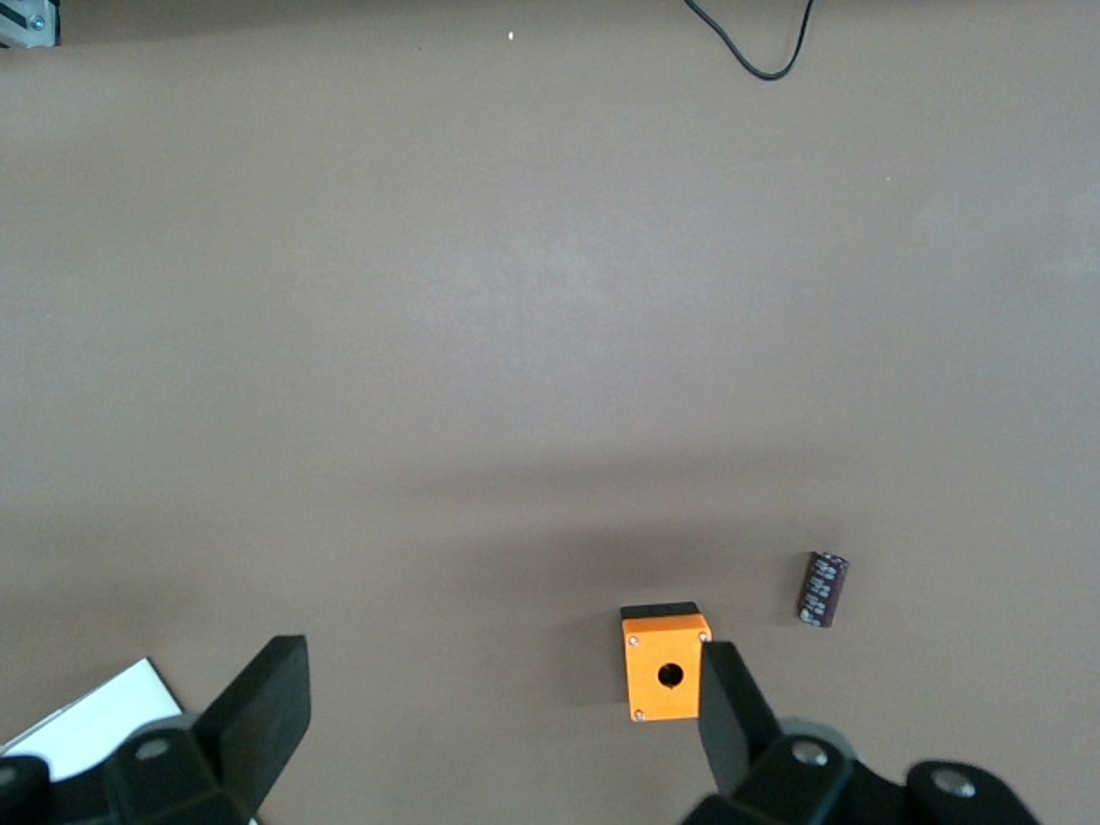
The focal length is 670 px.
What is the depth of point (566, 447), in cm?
60.6
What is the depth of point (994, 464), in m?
0.598
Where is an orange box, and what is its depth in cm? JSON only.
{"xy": [662, 635], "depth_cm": 55.6}
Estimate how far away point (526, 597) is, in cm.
62.0
